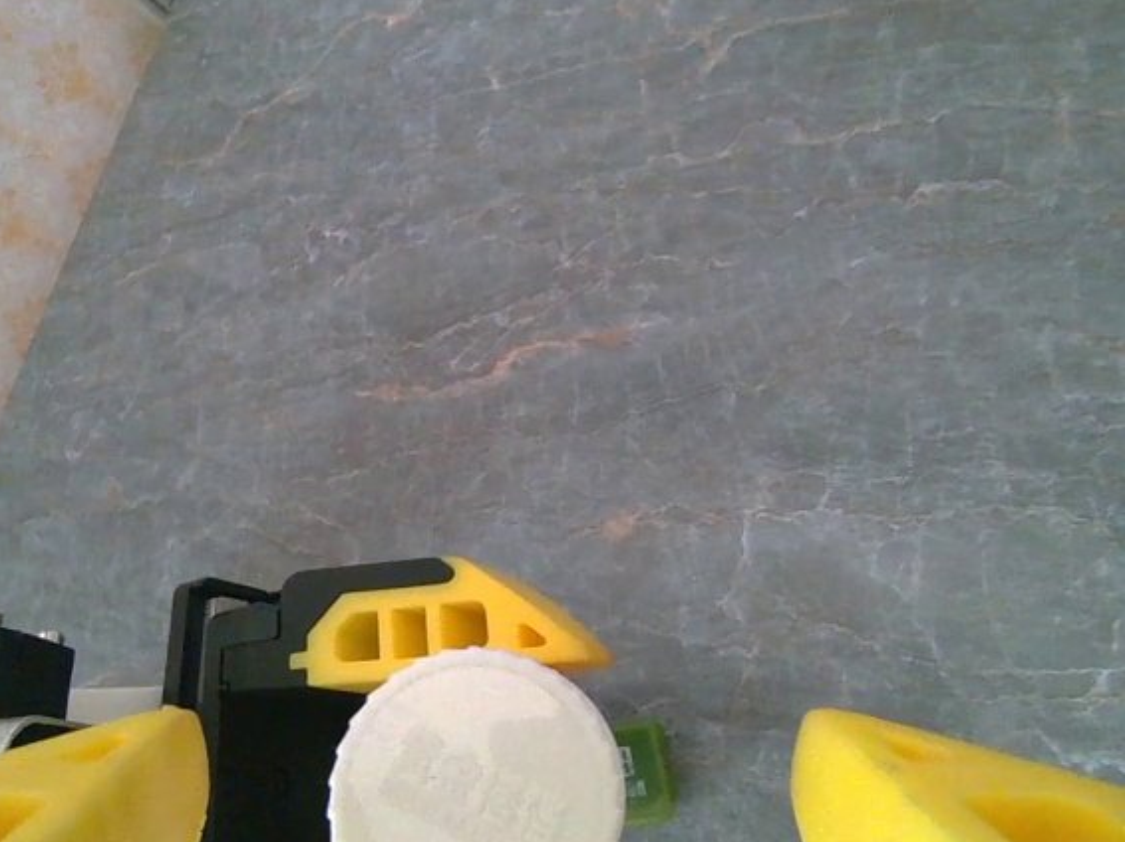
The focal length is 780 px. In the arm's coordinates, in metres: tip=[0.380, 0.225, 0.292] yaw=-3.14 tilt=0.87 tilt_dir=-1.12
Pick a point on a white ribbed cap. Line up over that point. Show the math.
White ribbed cap: at (478, 793)
Spot straight below the gripper: (567, 738)
Gap right in the image ≈ -0.012 m
Gap up in the image ≈ -0.008 m
Image right, in the arm's axes = (cos(yaw), sin(yaw)) = (cos(-3.14), sin(-3.14)) = (-1.000, -0.002)
Image up, in the arm's axes = (-sin(yaw), cos(yaw)) = (0.002, -1.000)
Move = gap right × image right + gap up × image up = -0.012 × (-1.000, -0.002) + (-0.008) × (0.002, -1.000) = (0.012, 0.008) m
Goal = tip + move = (0.380, 0.225) + (0.012, 0.008) = (0.392, 0.233) m
Distance to move = √(0.012² + 0.008²) = 0.014 m
Already lined up (within 0.02 m)? 0.014 < 0.02, so yes
